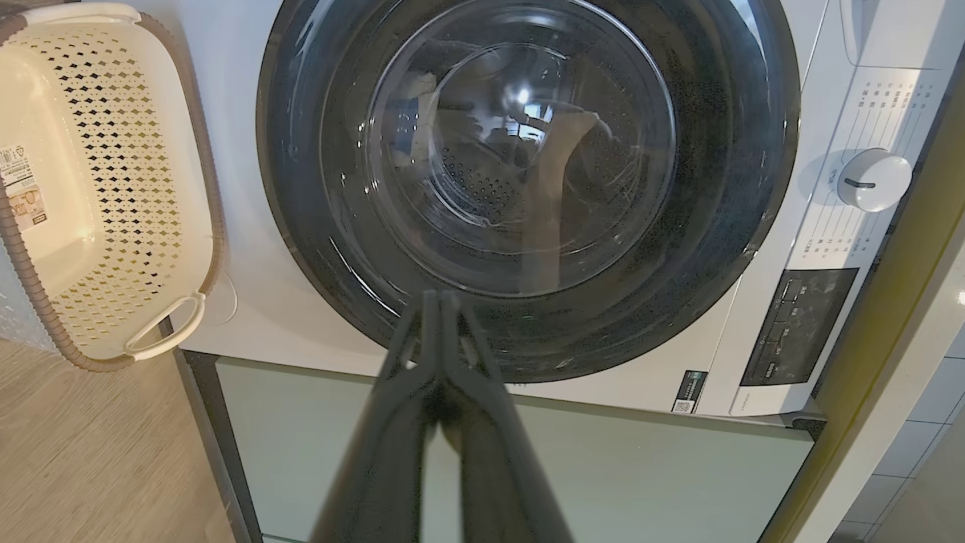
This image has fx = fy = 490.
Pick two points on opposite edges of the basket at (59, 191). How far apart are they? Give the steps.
Real size: about 27.1 cm
Endpoints: (5, 18), (116, 368)
Size in the image = sqrt((116 - 5)^2 + (368 - 18)^2) = 367 px
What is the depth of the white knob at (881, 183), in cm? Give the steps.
Real size: about 5.7 cm
Endpoints: (844, 167), (904, 193)
Size in the image = sqrt((904 - 844)^2 + (193 - 167)^2) = 65 px
Distance = focal length * real size / size in the image = 490 * 5.7 / 65 = 43.0 cm
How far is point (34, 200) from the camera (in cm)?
46.6
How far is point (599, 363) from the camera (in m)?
0.49
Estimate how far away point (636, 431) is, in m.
0.56
